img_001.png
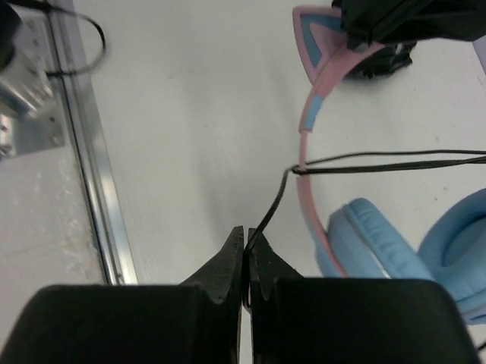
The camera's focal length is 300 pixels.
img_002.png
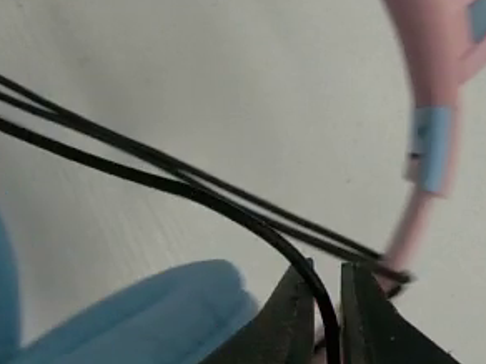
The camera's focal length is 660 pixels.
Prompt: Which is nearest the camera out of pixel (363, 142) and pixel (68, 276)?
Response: Pixel (68, 276)

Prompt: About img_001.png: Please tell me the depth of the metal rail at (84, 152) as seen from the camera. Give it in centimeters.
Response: 41.8 centimetres

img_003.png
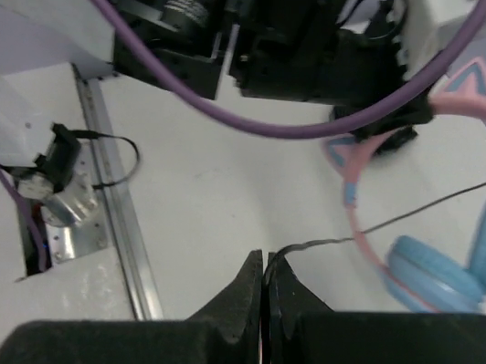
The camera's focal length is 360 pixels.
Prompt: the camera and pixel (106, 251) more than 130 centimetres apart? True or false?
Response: False

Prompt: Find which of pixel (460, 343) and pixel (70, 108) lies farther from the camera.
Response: Pixel (70, 108)

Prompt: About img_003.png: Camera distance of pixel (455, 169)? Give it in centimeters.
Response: 64.8 centimetres

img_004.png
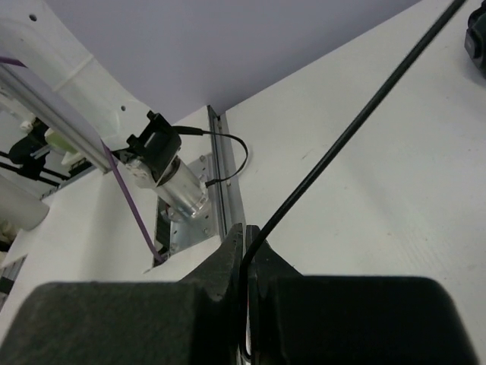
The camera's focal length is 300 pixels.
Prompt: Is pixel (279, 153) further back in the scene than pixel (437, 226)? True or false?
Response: True

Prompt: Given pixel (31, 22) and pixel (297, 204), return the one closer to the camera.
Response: Pixel (31, 22)

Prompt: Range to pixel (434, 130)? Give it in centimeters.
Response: 37.8 centimetres

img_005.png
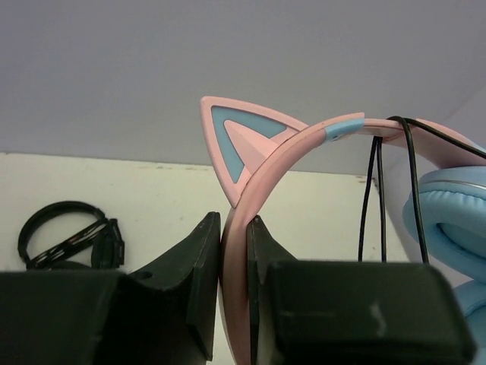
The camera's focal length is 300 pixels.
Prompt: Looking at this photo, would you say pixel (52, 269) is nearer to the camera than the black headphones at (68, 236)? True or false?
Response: True

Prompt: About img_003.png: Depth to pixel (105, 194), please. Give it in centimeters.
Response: 59.9 centimetres

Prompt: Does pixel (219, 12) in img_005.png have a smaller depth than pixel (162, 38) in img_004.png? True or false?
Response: True

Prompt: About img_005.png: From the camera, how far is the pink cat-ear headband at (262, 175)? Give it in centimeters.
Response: 13.3 centimetres

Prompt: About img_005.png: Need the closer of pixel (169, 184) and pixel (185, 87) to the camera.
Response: Pixel (185, 87)

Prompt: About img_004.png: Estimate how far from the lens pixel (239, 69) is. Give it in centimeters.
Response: 66.9 centimetres

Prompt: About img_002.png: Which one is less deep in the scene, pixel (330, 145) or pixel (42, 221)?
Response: Pixel (42, 221)

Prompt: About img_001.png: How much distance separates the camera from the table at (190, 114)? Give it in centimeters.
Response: 45.5 centimetres

